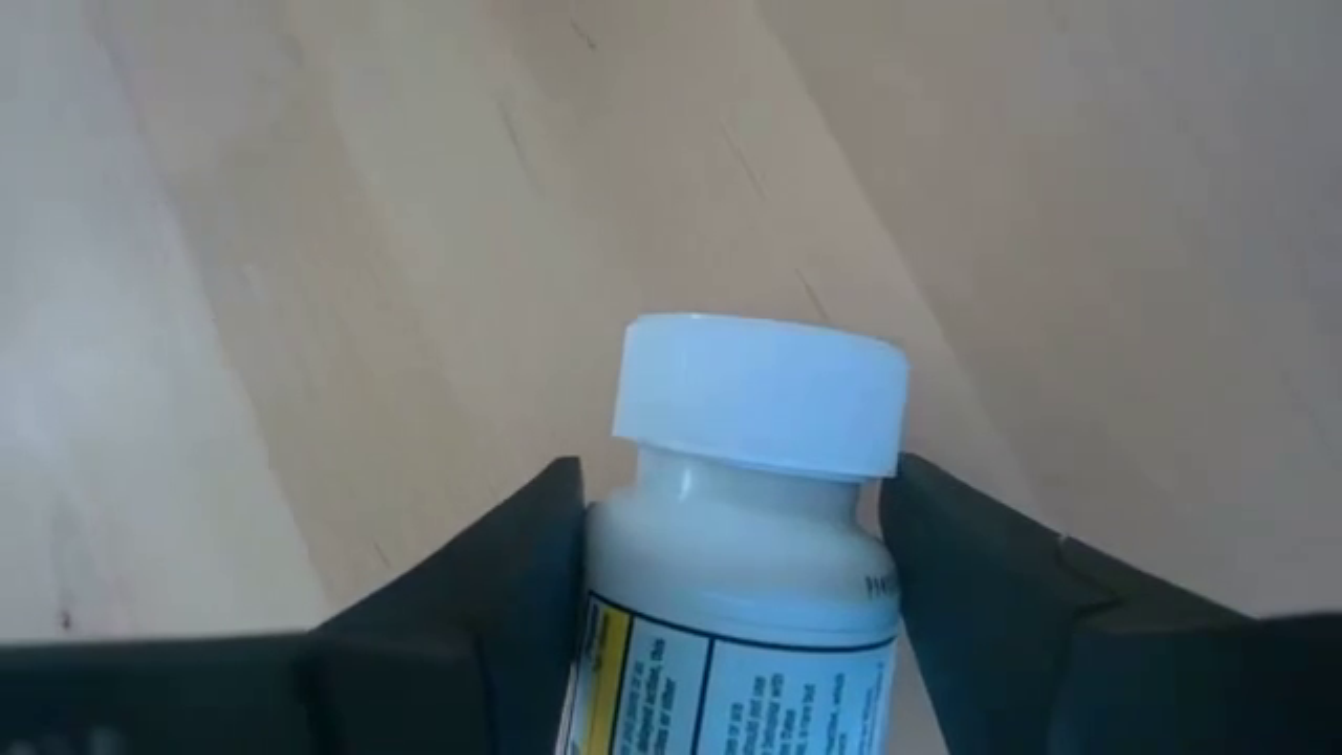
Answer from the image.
Based on the photo, the length of the white cap is estimated at 40 mm.
From the viewpoint of this photo, the white cap is 85 mm away.
The shoulder is at a depth of 85 mm.
Edge to edge, the white cap spans 19 mm.
